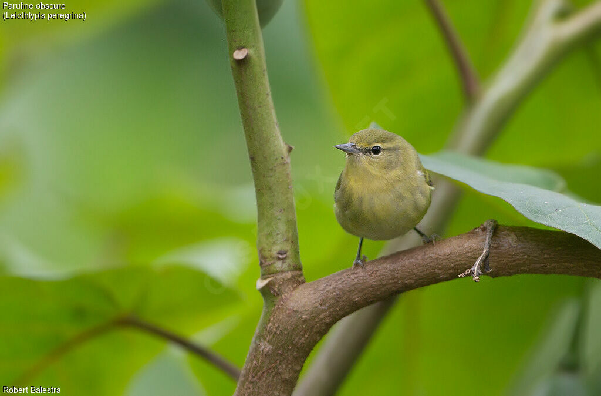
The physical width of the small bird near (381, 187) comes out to 1.7in.
